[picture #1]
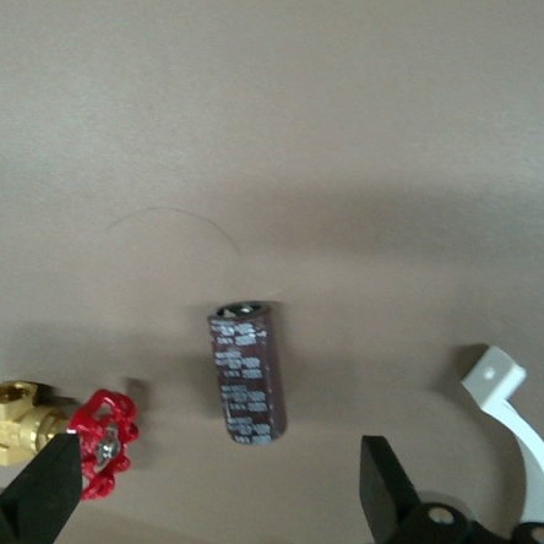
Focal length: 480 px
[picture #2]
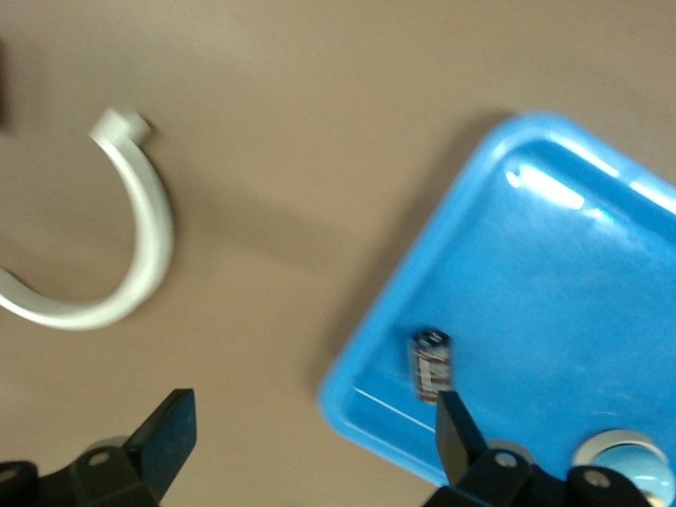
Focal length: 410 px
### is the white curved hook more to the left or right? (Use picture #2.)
left

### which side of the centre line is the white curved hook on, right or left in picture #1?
right

